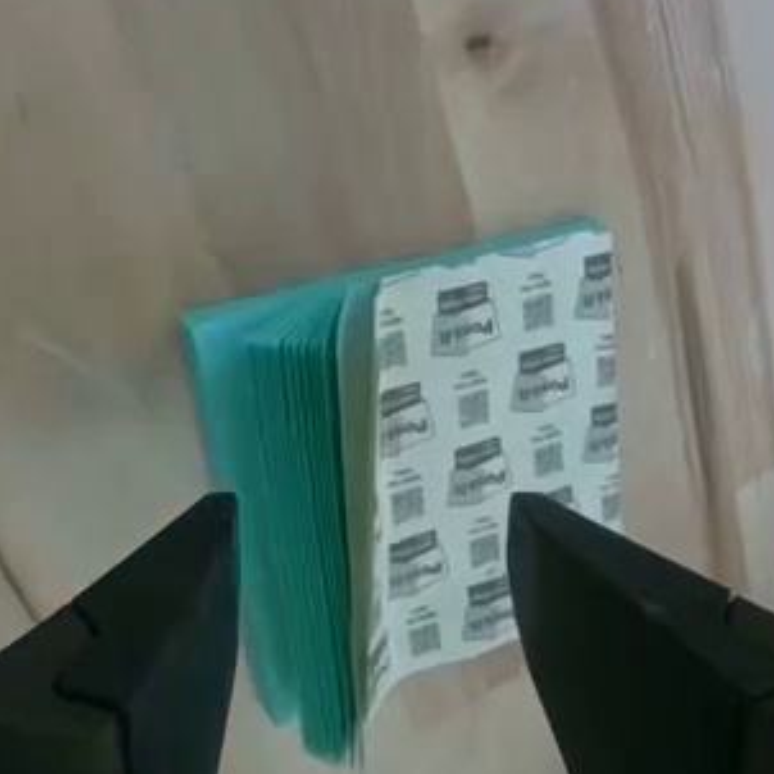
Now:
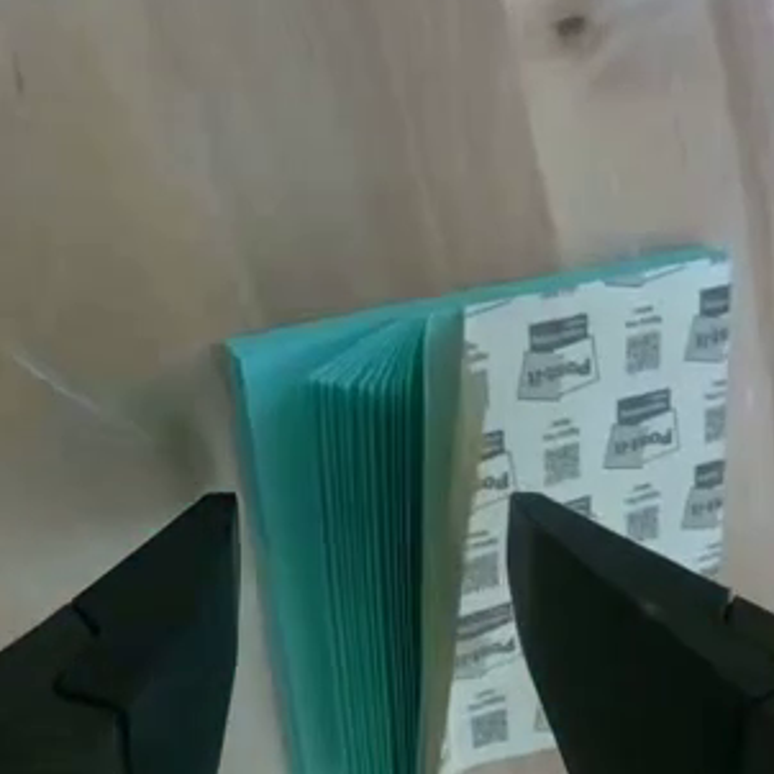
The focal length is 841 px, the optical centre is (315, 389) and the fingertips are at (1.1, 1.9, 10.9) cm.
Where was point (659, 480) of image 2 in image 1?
[560, 421]
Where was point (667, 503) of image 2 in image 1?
[568, 441]
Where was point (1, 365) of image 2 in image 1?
[9, 336]
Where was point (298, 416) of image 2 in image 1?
[239, 373]
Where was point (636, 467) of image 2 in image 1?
[539, 410]
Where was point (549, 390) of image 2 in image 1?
[458, 347]
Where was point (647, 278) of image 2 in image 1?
[537, 248]
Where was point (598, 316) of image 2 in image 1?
[496, 283]
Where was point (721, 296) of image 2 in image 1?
[602, 262]
